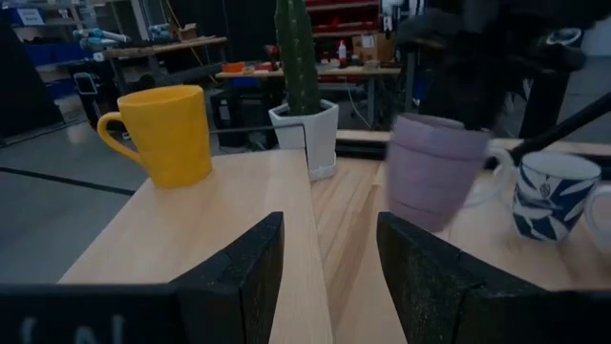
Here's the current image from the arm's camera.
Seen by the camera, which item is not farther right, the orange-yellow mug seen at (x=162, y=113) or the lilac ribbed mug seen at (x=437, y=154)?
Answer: the orange-yellow mug
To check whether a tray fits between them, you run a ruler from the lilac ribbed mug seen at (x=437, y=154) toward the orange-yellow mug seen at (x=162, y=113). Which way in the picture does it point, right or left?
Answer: left
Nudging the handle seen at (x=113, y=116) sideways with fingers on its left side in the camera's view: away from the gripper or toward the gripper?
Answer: toward the gripper
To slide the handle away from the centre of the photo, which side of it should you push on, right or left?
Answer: right
